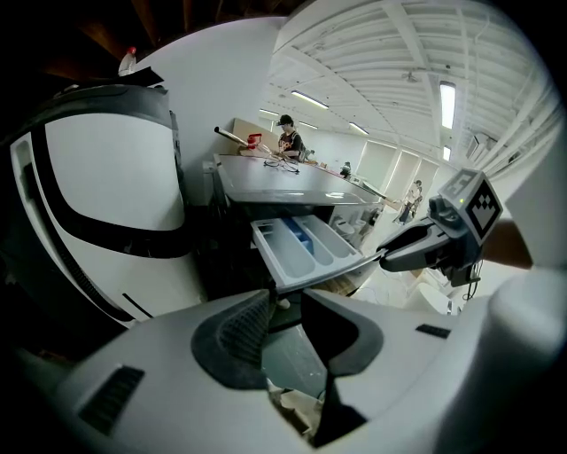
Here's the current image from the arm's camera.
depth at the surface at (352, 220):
343 mm.
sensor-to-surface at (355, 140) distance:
4864 mm.
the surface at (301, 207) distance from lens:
245 mm.
